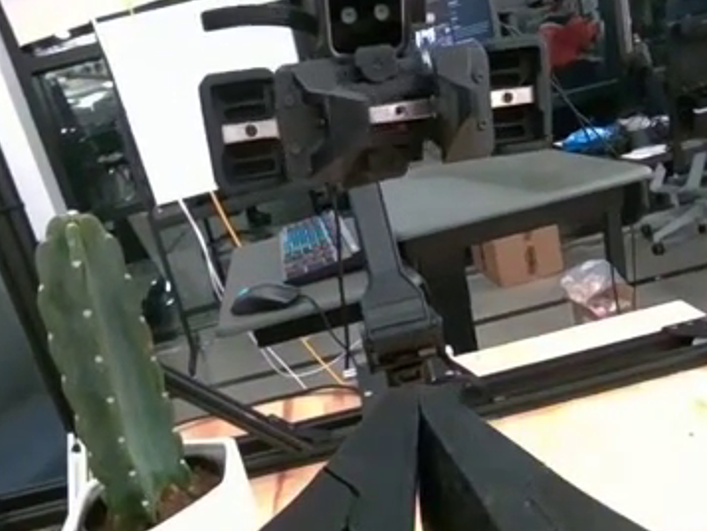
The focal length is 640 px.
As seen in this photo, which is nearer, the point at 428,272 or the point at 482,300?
the point at 428,272

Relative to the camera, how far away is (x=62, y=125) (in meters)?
3.471

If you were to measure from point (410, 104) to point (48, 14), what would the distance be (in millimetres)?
3656

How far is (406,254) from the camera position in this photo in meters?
1.127

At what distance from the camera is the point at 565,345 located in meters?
0.854

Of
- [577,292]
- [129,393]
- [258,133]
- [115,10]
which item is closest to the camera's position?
[258,133]

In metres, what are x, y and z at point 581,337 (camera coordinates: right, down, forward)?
(0.309, 0.099, 0.861)

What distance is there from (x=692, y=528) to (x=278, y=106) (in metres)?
0.468

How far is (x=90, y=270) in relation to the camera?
0.435m

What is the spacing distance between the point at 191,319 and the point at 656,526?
3211mm

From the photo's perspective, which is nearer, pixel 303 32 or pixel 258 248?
pixel 303 32

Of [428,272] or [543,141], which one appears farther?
[428,272]

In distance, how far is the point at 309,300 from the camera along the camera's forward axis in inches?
43.99

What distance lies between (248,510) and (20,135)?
137.08 inches

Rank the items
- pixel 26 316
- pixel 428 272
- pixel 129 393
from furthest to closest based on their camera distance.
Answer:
pixel 428 272, pixel 26 316, pixel 129 393

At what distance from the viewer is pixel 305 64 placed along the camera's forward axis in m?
0.331

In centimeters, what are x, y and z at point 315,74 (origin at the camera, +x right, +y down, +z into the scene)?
(-1.9, -9.6, 32.9)

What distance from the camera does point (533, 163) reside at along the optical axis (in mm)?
1434

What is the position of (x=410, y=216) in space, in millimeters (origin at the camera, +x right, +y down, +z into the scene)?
(109, -91, 1223)

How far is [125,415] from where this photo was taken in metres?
0.451

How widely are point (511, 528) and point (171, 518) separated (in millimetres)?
462

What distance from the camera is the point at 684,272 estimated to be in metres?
3.277

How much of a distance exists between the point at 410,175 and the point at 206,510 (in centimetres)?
125.7
